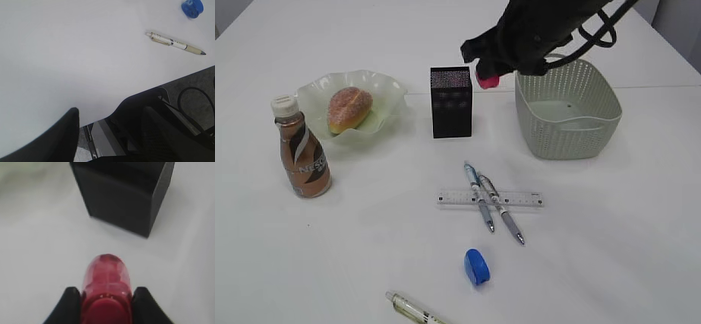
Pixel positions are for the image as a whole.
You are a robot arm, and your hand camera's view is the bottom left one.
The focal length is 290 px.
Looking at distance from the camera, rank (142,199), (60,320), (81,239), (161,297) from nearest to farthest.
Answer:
1. (60,320)
2. (142,199)
3. (161,297)
4. (81,239)

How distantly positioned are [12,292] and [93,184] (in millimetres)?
152

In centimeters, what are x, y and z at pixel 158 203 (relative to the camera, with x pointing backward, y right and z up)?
(-28.9, 5.0, 3.9)

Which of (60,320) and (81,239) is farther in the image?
(81,239)

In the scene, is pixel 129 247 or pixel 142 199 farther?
pixel 129 247

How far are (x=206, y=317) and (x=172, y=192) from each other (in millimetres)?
138

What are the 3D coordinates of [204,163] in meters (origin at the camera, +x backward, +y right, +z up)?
(-0.340, 0.112, 0.092)

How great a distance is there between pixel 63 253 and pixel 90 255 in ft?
0.100

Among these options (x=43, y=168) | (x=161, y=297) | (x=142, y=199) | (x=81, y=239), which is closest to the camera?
(x=142, y=199)

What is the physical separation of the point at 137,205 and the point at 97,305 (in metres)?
0.160

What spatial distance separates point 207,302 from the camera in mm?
297

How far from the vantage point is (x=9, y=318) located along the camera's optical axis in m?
0.311

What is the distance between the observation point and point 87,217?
0.336 metres

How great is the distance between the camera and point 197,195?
33.0cm

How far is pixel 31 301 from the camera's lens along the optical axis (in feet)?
1.030

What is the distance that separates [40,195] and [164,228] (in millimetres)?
150

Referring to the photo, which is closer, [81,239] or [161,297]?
[161,297]

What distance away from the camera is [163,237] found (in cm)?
32.1

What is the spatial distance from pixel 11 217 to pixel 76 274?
0.105 metres

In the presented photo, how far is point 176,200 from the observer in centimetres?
33.2

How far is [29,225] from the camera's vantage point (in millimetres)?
339

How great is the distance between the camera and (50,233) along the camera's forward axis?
33.5 cm

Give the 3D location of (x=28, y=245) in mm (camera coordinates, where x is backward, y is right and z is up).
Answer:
(-333, -89, -3)
